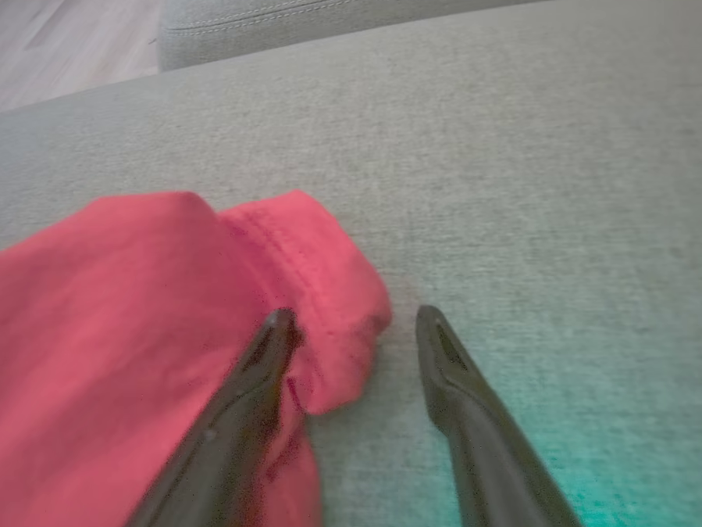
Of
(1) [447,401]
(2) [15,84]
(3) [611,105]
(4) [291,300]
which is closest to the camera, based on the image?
(1) [447,401]

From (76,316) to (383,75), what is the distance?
150 millimetres

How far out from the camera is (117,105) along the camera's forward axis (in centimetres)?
20.9

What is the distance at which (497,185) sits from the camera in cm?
12.3

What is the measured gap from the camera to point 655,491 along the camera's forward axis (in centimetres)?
7.4

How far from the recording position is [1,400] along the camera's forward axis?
80 millimetres

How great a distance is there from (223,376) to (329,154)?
0.299 feet

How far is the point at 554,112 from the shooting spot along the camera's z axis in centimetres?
13.9

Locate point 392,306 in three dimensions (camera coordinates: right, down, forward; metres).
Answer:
(0.011, 0.012, 0.105)

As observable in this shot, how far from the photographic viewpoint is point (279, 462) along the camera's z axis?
84mm

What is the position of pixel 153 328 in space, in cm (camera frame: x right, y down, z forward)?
(-4.3, 1.4, 8.3)

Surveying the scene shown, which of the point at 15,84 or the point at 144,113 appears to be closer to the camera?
the point at 144,113

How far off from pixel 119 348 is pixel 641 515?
113 millimetres

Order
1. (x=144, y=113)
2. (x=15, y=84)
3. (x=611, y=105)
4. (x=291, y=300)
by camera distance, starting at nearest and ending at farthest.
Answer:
(x=291, y=300) → (x=611, y=105) → (x=144, y=113) → (x=15, y=84)

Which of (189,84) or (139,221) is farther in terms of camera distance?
(189,84)

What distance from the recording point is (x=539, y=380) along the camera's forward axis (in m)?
0.09

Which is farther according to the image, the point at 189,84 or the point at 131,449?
the point at 189,84

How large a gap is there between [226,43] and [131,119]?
19.4cm

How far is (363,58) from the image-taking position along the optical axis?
188 millimetres

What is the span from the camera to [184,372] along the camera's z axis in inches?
3.31

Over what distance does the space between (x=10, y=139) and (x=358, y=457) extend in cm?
25.8

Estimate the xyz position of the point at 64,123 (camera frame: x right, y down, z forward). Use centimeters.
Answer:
(-15.7, -7.7, 21.0)

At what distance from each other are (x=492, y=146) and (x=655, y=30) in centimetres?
10.2
